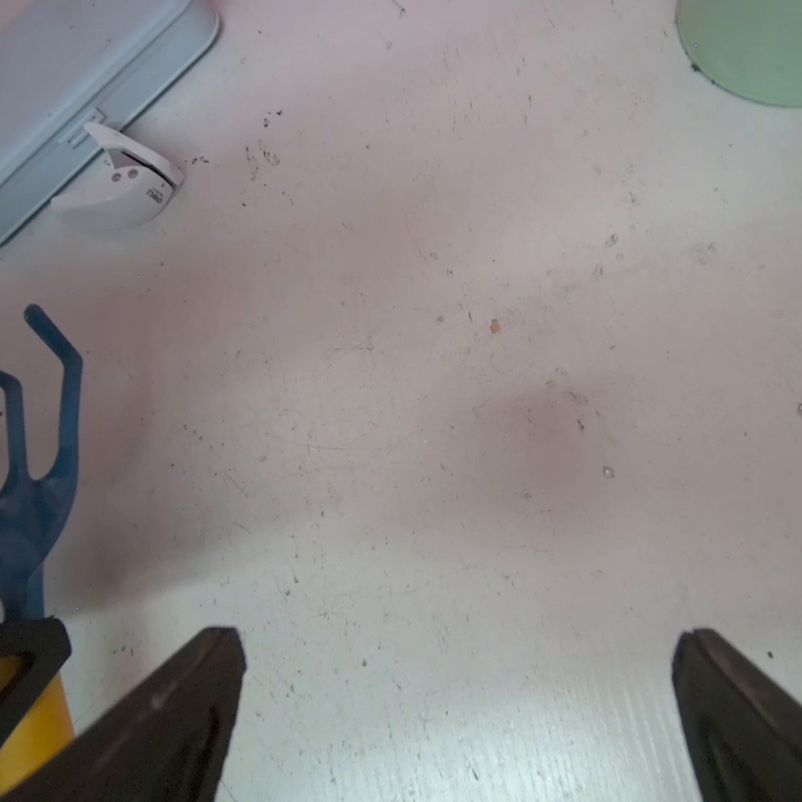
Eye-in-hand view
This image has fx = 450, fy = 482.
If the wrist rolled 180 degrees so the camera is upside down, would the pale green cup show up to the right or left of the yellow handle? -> left
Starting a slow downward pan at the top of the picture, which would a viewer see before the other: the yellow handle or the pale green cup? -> the pale green cup
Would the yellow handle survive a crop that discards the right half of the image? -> yes
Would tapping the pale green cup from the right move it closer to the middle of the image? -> yes
